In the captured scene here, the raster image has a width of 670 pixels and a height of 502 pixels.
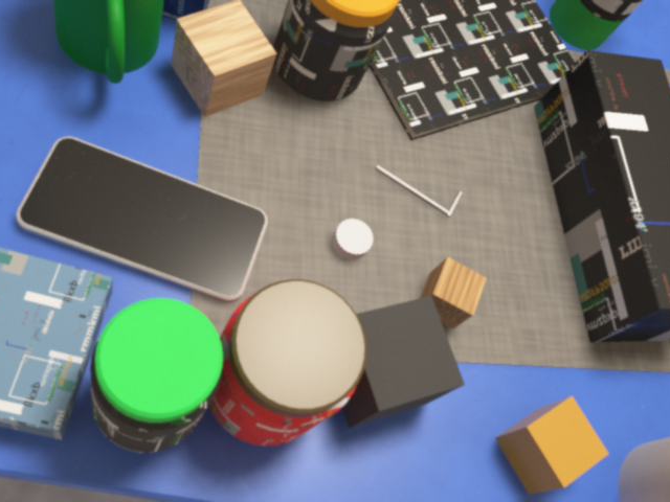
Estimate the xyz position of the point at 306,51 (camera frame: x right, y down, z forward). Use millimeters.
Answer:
(-20, -140, 504)

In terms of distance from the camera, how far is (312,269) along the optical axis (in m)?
0.496

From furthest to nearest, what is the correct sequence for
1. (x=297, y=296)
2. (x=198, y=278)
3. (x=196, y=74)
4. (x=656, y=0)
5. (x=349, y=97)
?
(x=656, y=0) > (x=349, y=97) > (x=196, y=74) > (x=198, y=278) > (x=297, y=296)

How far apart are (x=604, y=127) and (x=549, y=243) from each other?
0.098 m

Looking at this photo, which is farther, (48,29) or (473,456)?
(48,29)

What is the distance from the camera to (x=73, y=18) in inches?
18.37

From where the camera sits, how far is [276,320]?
1.225ft

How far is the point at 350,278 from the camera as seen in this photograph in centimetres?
50.1

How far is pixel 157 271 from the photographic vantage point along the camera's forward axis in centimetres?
45.6

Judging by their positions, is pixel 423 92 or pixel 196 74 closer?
pixel 196 74

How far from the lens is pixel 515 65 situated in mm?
615

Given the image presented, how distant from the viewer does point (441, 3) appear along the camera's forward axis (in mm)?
619

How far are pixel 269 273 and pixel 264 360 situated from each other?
0.423 feet

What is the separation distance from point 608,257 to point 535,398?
11.5cm

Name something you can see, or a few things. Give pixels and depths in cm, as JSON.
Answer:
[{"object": "box", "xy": [631, 202], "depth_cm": 49.8}, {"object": "cap", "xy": [352, 240], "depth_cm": 50.0}, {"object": "mug", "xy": [90, 33], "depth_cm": 47.4}, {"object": "phone", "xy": [143, 219], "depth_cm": 46.6}]

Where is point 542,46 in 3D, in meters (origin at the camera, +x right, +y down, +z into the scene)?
(0.184, -0.181, 0.634)

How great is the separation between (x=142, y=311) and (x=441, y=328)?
183mm

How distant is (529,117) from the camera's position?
61.0cm
